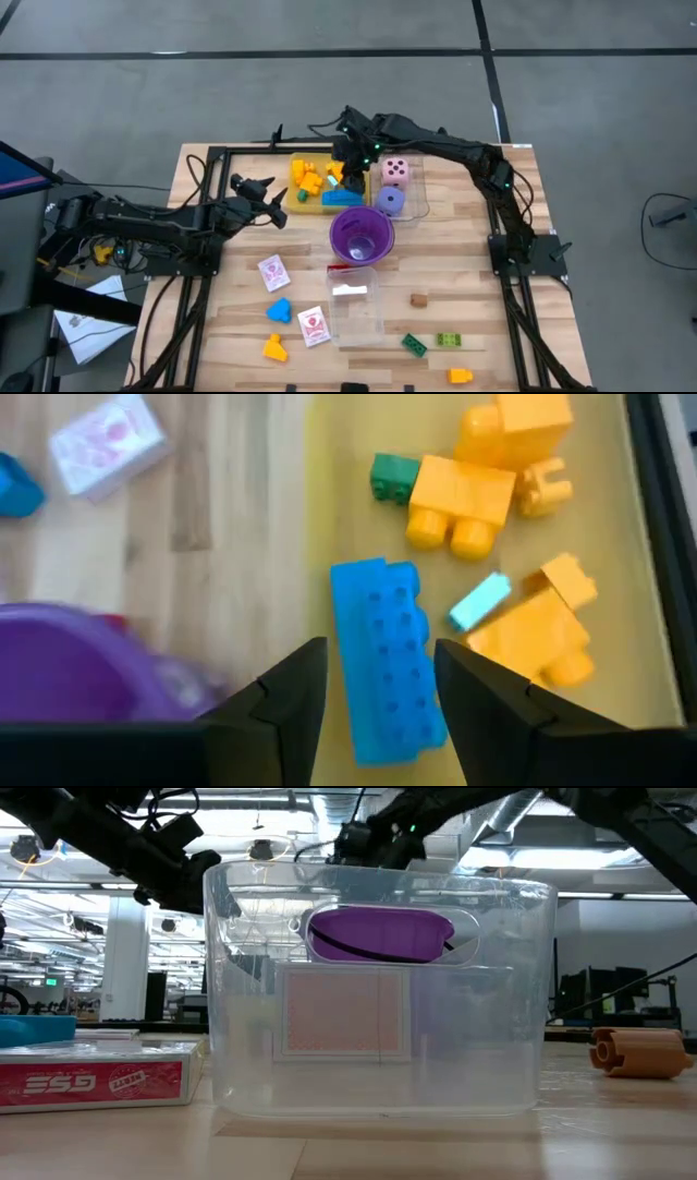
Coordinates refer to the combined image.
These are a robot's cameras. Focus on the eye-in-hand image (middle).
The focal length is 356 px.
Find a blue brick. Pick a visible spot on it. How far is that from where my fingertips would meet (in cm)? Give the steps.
Where the fingertips would meet: at (383, 652), depth ≈ 10.9 cm
Blue brick: at (388, 656), depth ≈ 21.1 cm
Forward = object depth - fingertip depth = 21.1 - 10.9 = 10.2 cm
Right of the fingertips ≈ 1.3 cm
Down from the fingertips ≈ 2.0 cm
Straight-line distance = sqrt(forward^2 + right^2 + down^2) = sqrt(10.2^2 + 1.3^2 + 2.0^2) = 10.5 cm
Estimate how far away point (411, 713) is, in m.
0.203
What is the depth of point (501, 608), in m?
0.238
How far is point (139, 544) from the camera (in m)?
0.305
